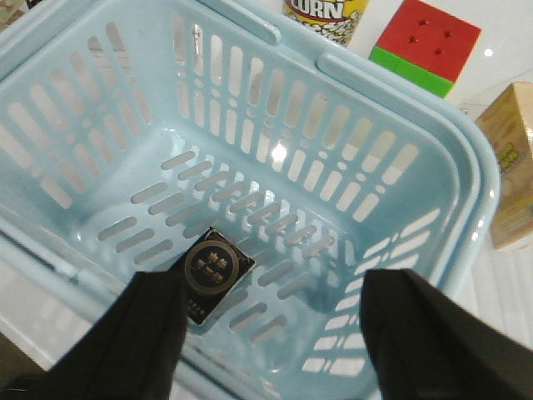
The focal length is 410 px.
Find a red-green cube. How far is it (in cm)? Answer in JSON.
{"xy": [425, 42], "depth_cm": 42.1}
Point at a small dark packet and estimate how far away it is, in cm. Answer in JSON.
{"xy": [212, 270], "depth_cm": 36.7}
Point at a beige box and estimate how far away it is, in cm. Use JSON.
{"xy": [512, 159], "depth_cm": 40.5}
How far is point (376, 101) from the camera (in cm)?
28.2
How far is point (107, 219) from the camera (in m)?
0.401
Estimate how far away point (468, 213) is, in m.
0.243
